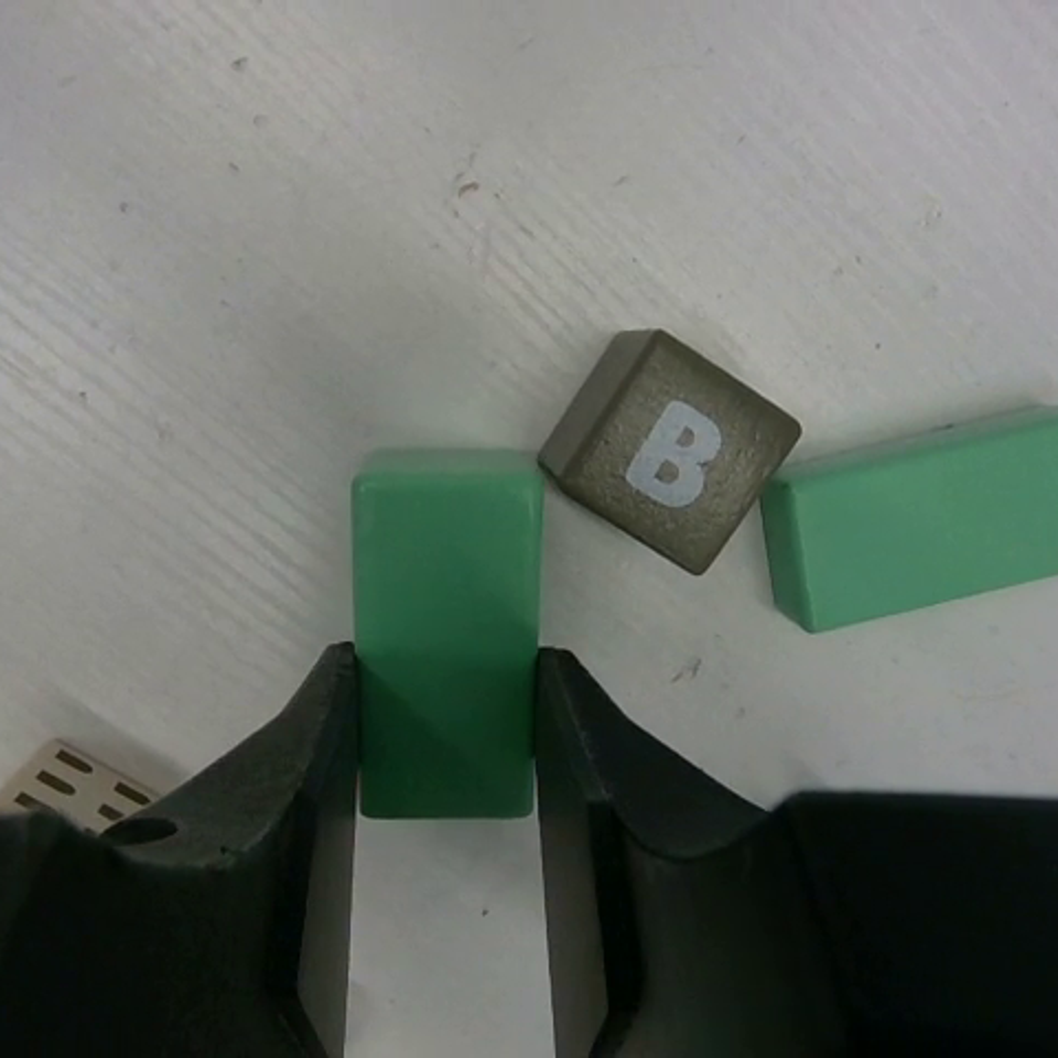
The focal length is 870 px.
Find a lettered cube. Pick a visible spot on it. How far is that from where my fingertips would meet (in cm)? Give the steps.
Where the fingertips would meet: pixel (457, 647), depth: about 14.9 cm
Lettered cube: pixel (664, 441), depth: about 13.6 cm
Ahead = object depth - fingertip depth = 13.6 - 14.9 = -1.3 cm
Right of the fingertips: about 3.3 cm
Down from the fingertips: about -3.4 cm
Distance = sqrt(ahead^2 + right^2 + down^2) = sqrt((-1.3)^2 + 3.3^2 + (-3.4)^2) = 4.9 cm
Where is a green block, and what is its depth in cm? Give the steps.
Position in the image: (988, 505)
Edges: (921, 434), (960, 595)
Apparent span = sqrt((960 - 921)^2 + (595 - 434)^2) = 166 px
True span: about 3.0 cm
Distance = focal length * true span / apparent span = 870 * 3.0 / 166 = 15.7 cm
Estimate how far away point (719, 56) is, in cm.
15.0
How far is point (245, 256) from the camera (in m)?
0.15
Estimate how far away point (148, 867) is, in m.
0.04
